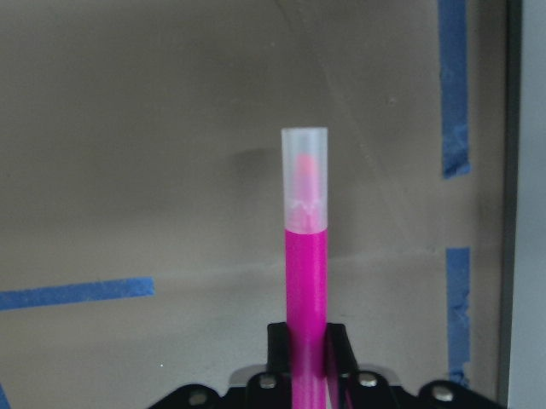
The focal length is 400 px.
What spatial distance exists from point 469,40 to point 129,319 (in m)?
0.191

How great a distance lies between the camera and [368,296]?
181mm

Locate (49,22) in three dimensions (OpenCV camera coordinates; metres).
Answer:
(-0.089, -0.072, 0.155)

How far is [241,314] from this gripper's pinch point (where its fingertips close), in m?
0.040

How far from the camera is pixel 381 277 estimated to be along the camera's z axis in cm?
17.8

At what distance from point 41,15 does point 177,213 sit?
0.094 meters

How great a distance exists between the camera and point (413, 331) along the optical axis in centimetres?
18.5

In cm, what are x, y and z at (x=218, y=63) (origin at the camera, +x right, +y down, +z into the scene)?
(-2.2, -5.6, 15.6)

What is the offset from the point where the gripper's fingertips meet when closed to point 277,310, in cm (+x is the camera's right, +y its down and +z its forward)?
(-1.1, -0.8, 2.6)

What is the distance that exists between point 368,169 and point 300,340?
0.241 feet

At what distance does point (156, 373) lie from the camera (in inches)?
7.93

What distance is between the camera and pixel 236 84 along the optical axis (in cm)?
15.8

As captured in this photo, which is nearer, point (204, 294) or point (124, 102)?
point (124, 102)

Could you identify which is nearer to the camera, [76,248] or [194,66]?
[194,66]

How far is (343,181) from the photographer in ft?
0.545

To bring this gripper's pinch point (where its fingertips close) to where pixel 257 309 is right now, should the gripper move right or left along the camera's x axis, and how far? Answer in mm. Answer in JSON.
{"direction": "left", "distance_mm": 21}

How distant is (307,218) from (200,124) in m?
0.061

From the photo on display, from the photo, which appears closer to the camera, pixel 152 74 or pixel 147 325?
pixel 152 74

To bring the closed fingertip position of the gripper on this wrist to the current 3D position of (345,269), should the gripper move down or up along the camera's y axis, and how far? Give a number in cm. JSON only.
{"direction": "up", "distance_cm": 2.9}

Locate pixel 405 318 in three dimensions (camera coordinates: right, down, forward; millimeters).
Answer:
(60, 52, 183)

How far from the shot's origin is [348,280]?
179 millimetres

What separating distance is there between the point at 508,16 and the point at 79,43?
16.3cm

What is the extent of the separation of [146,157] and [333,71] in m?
0.085

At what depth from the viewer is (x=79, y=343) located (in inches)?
7.84

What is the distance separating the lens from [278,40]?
152mm
